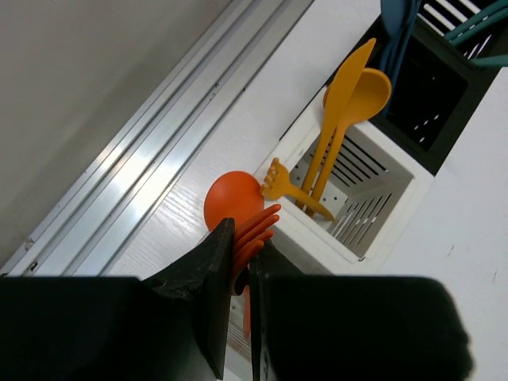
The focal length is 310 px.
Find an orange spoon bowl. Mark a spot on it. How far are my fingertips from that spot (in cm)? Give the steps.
Where the fingertips would meet: pixel (241, 228), depth ≈ 14.9 cm
Orange spoon bowl: pixel (231, 198), depth ≈ 17.2 cm
Forward = object depth - fingertip depth = 17.2 - 14.9 = 2.3 cm
Right of the fingertips ≈ -0.6 cm
Down from the fingertips ≈ -1.4 cm
Distance = √(forward² + right² + down²) = √(2.3² + (-0.6)² + (-1.4)²) = 2.8 cm
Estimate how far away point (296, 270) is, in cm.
8.7
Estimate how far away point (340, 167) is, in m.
0.284
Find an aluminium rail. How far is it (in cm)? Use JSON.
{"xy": [144, 175], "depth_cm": 32.8}
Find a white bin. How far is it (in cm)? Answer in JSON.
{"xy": [341, 250], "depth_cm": 20.3}
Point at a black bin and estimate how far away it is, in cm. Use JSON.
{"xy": [444, 135], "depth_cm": 23.2}
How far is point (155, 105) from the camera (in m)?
0.345
